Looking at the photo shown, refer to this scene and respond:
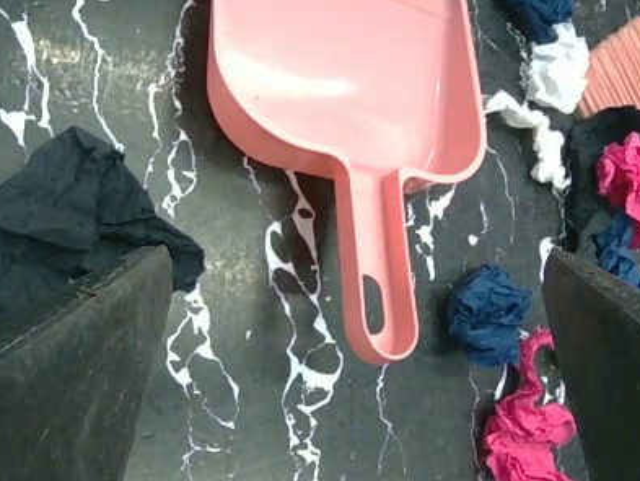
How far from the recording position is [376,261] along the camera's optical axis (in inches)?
9.88

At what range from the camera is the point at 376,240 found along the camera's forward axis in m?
0.25

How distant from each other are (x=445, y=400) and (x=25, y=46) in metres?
0.23

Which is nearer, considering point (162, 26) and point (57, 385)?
point (57, 385)

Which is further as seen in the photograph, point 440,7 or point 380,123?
point 440,7

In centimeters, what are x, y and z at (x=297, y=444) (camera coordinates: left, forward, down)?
(0.8, 26.0, 8.0)

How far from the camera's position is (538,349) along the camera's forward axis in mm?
330

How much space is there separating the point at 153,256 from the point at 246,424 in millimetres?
126

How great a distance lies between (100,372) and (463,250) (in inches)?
9.17

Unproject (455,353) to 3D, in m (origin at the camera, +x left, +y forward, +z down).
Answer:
(-0.065, 0.307, 0.053)

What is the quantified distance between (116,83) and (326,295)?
4.74 inches

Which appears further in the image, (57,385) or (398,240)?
(398,240)

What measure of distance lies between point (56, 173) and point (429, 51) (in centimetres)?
19.9

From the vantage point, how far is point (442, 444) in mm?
294

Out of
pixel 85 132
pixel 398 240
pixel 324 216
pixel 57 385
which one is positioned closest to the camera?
pixel 57 385

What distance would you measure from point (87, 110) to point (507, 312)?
20.2cm

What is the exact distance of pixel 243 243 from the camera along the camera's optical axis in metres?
0.26

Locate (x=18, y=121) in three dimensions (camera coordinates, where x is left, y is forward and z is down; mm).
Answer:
(105, 227, -42)

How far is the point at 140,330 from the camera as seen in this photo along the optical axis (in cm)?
13.6

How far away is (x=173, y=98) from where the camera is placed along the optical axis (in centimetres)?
25.7

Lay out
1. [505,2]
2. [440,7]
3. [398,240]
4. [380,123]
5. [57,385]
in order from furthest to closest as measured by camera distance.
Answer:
[505,2] → [440,7] → [380,123] → [398,240] → [57,385]

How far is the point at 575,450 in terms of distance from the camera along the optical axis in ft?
1.10

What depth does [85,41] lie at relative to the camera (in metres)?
0.24
